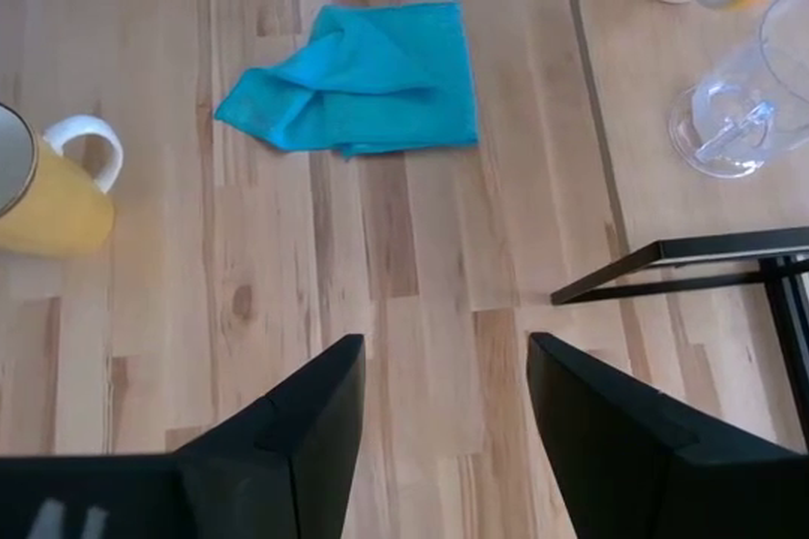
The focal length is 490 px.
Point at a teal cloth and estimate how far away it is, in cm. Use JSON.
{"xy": [369, 95], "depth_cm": 44.8}
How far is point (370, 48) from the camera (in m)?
0.45
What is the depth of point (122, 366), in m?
0.41
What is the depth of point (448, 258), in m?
0.44
